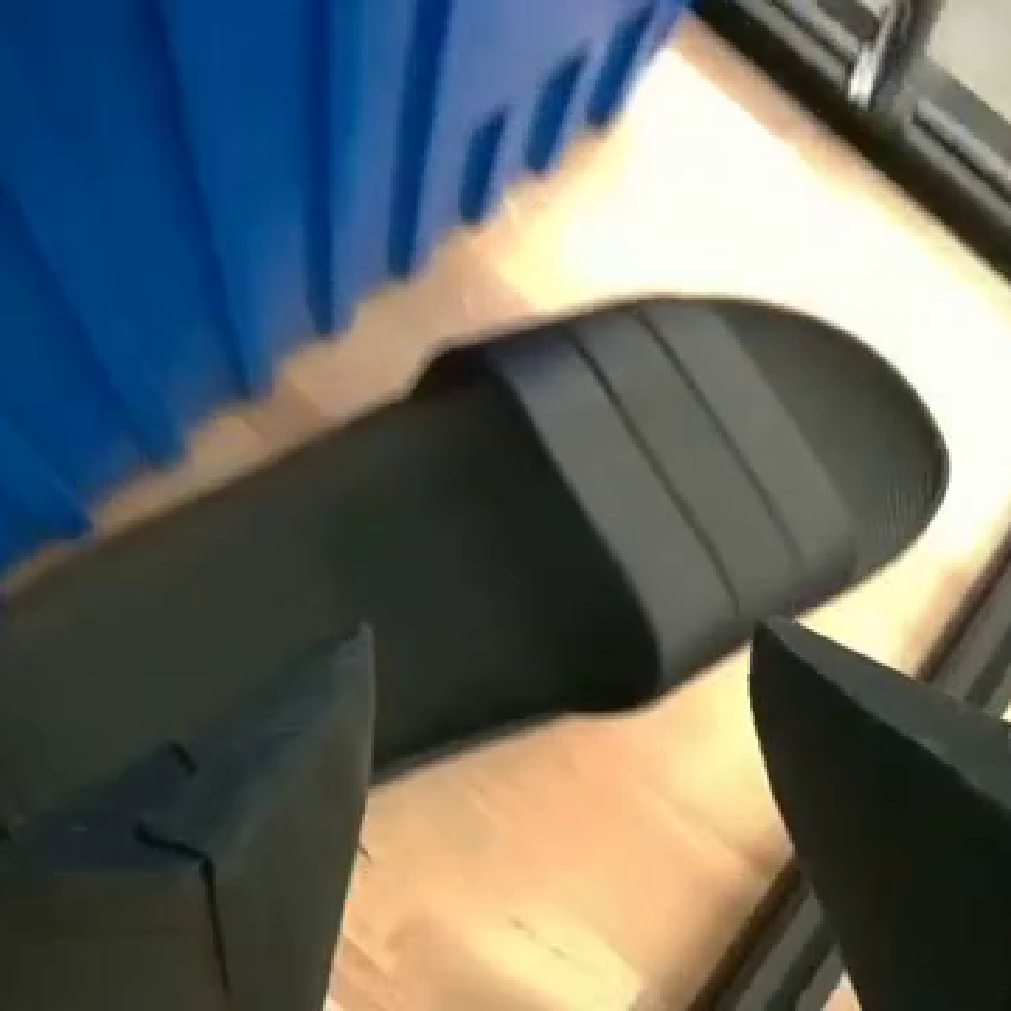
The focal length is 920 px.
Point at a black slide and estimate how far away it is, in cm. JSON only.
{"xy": [650, 467], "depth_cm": 22.4}
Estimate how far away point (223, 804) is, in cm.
6.2
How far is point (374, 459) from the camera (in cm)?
25.4
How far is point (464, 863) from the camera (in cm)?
24.8
